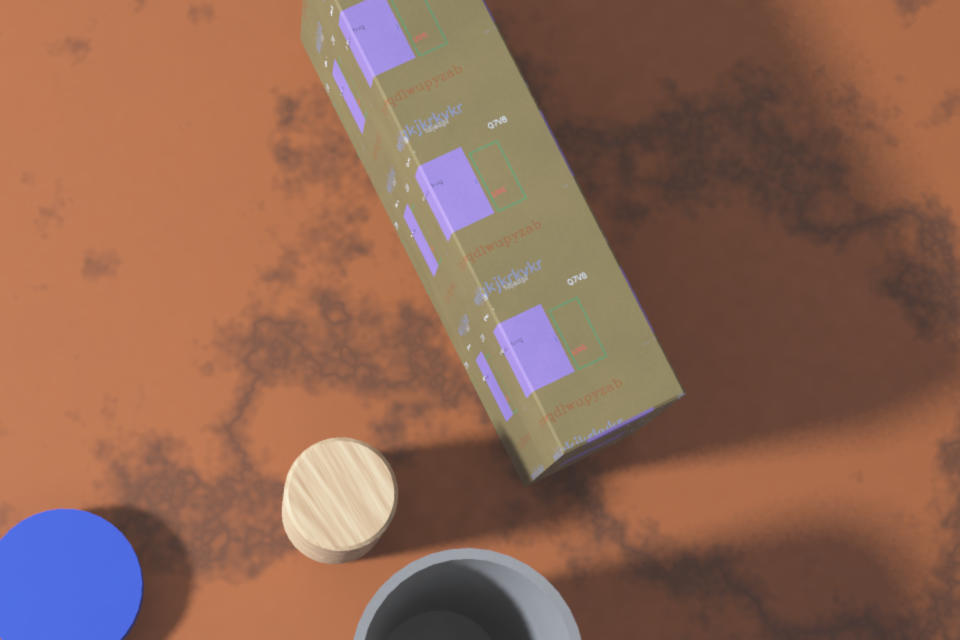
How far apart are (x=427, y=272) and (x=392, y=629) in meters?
0.12

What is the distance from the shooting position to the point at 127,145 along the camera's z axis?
72.6 centimetres

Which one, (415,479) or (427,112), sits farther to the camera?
(415,479)

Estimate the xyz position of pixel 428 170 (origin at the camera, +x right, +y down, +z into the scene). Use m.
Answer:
(-0.015, -0.044, 0.639)

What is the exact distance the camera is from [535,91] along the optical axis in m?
0.74

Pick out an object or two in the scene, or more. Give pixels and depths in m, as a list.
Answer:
- cylinder (338, 500): 0.653 m

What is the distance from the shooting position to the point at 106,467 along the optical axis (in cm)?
70.6

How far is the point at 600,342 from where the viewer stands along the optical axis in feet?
2.08

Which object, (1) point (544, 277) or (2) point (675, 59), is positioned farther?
(2) point (675, 59)

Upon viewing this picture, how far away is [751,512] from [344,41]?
8.24 inches

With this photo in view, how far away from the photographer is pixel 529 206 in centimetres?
64.0

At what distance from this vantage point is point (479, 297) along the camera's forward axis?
2.103 feet

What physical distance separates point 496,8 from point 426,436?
0.494 feet

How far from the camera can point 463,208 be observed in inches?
25.13

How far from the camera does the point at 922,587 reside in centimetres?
72.7

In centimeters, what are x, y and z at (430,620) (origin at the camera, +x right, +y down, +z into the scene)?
(-1.6, 9.7, 70.4)

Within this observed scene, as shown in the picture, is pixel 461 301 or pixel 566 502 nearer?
pixel 461 301

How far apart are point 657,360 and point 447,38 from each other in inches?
4.51
